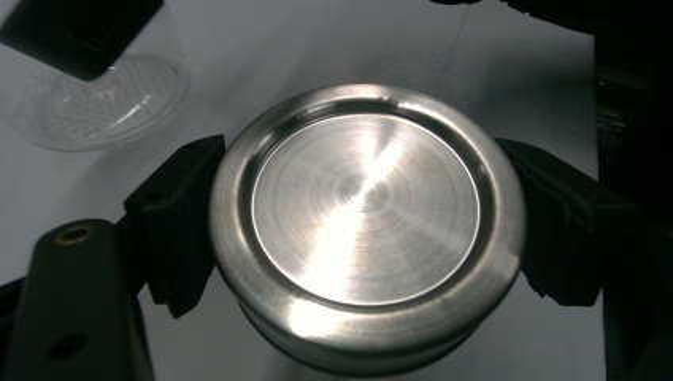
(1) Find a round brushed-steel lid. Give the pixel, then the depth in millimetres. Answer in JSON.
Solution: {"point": [365, 227], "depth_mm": 78}
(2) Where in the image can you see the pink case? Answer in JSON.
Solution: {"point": null}
